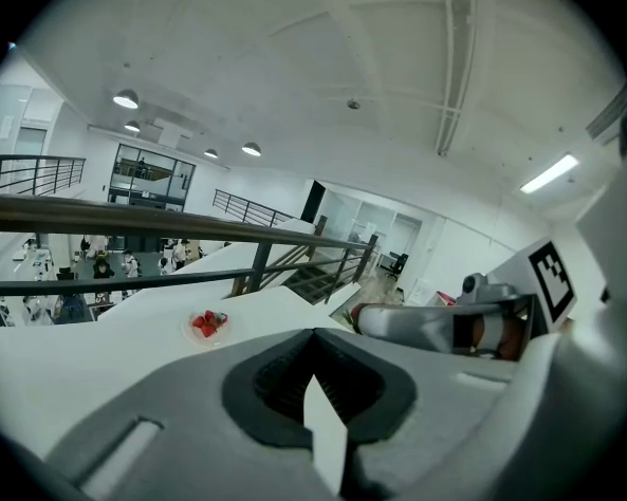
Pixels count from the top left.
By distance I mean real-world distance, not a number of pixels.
- Can you estimate how far the spot at 270,238 is from the spot at 269,249?
- 0.08 meters
- Where along the depth axis is the plate seen at 192,330, counting from the camera?
- 0.33 meters
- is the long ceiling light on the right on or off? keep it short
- switched on
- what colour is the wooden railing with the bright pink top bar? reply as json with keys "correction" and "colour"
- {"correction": "the railing's top bar isn't bright pink", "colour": "dark brown"}
- Estimate the real-world distance between the spot at 337,141 and the plate seen at 192,330.
- 4.66 meters
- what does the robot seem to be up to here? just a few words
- probably reaching for the strawberries
